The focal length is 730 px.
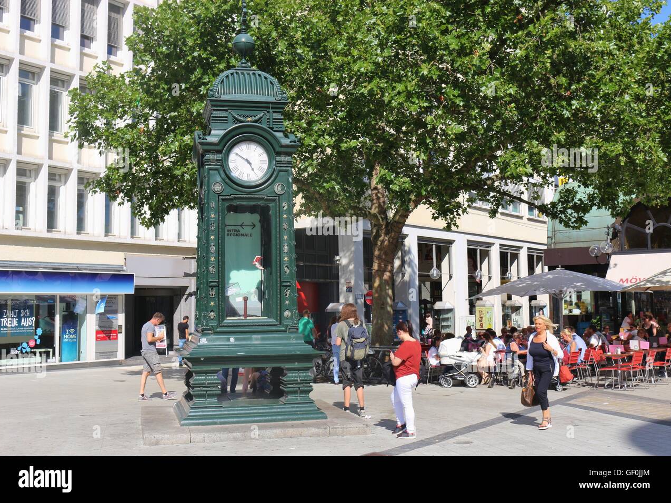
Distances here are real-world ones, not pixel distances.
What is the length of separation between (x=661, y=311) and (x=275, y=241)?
72.1 ft

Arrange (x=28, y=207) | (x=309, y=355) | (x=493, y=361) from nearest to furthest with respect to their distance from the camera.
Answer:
(x=309, y=355) → (x=493, y=361) → (x=28, y=207)

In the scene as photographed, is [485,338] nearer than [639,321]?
Yes

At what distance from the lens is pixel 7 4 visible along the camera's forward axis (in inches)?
944

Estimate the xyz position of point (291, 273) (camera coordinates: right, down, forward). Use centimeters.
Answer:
(-64, 32, 1065)

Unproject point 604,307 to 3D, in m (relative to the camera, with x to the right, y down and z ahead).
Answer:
(11.46, 2.37, 31.24)

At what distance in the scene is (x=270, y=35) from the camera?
52.0 ft

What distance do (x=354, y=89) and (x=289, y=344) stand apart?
22.1 ft

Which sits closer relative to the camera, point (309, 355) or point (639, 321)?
point (309, 355)

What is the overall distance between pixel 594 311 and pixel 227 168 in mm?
25039

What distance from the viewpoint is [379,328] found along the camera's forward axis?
1796 cm

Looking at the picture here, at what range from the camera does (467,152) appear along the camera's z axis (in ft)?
49.9

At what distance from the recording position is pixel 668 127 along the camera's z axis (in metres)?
15.2

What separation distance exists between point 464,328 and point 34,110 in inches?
778

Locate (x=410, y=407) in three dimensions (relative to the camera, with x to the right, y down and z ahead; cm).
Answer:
(100, 208, 977)

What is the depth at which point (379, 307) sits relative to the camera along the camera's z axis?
710 inches

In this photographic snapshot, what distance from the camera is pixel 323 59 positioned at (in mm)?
16125

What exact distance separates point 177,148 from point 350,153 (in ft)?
12.2

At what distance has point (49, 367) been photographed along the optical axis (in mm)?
24436

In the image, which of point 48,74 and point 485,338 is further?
point 48,74

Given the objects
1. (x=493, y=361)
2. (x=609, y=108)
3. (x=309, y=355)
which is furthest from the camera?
(x=493, y=361)

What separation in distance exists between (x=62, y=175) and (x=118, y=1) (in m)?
7.27

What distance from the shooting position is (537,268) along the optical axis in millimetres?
41552
